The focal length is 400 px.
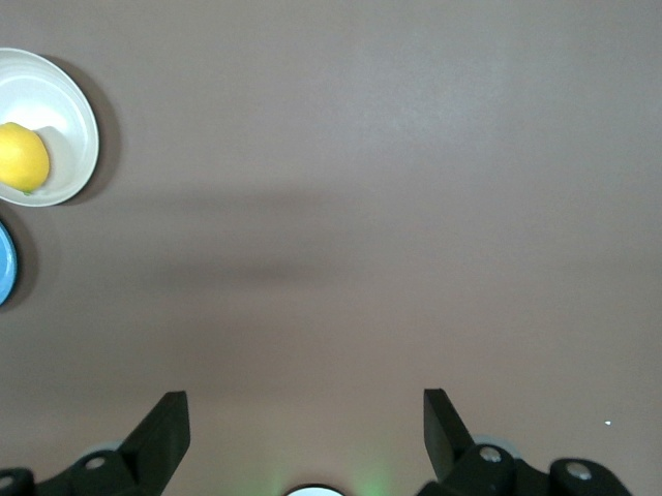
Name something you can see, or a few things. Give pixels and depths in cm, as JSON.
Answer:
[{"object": "lemon", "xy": [21, 155], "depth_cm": 50.0}]

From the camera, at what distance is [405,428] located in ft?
2.155

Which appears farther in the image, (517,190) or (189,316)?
(189,316)

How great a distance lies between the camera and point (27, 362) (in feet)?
2.101

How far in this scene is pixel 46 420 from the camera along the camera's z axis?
2.191ft

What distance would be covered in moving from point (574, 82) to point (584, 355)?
403 millimetres

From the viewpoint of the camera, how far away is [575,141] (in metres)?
0.533

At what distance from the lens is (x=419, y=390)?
638 mm

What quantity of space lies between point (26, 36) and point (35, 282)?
343 mm

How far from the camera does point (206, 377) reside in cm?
64.1

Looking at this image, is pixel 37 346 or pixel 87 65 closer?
pixel 87 65

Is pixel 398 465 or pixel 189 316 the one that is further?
pixel 398 465

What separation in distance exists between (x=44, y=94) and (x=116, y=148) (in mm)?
110

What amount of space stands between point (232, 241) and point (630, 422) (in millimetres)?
698

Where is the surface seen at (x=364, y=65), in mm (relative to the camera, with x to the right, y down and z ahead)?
(40, -238, 514)

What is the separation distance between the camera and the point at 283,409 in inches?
25.66

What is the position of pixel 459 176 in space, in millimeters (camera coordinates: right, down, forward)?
(173, -101, 548)

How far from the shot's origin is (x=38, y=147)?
1.702 feet
